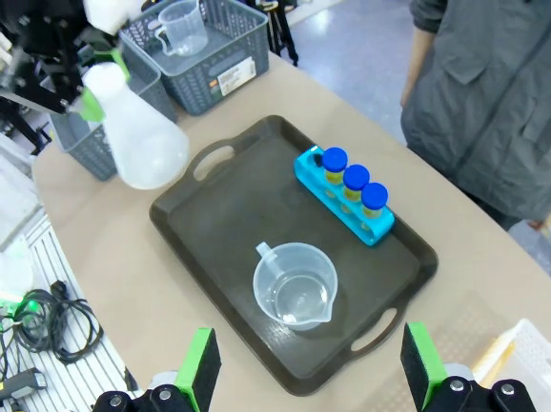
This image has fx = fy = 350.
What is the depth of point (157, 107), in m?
0.565
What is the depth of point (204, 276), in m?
0.507
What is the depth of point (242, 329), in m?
0.463
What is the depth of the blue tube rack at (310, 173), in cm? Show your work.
Physical span ≈ 17.5 cm
Opposite edges: (301, 154), (385, 234)
Span in the image = √((385 − 301)² + (234 − 154)²) = 116 px
Distance = focal length × physical span / span in the image = 350 × 17.5 / 116 = 52.8 cm
